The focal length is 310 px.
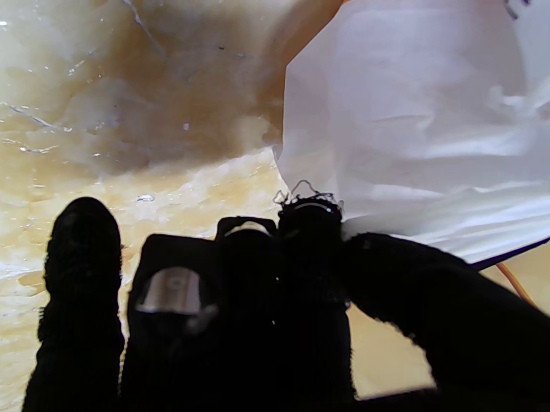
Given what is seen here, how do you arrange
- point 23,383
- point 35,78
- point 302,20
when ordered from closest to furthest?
point 35,78
point 302,20
point 23,383

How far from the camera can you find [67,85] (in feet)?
0.385

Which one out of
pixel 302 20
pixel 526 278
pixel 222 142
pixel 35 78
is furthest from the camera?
pixel 526 278

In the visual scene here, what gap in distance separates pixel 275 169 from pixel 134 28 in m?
0.113

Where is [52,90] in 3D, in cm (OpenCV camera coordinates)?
(-8.9, -4.6, 11.7)

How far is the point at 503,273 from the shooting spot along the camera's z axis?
55.2 centimetres

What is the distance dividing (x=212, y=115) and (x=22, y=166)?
0.304 feet

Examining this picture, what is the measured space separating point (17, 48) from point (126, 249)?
5.35 inches

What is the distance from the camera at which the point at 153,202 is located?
183 mm

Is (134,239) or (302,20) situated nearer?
(302,20)

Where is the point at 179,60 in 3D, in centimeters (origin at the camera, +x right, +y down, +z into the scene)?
(-4.1, -6.2, 12.9)

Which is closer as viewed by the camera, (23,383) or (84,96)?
(84,96)

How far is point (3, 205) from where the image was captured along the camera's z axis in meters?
0.144

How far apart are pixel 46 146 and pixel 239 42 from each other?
0.098 meters

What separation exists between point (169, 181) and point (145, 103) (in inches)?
2.01

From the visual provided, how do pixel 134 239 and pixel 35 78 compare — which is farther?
pixel 134 239

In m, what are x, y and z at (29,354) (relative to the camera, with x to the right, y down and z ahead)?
(-0.221, 0.135, 0.260)

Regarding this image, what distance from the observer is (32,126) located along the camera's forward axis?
12.3 centimetres

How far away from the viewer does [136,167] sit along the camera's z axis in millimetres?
160

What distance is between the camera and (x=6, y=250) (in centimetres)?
16.5

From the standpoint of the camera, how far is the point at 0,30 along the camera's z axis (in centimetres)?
9.6

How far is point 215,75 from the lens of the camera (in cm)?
14.0

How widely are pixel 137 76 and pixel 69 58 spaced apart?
0.083 feet
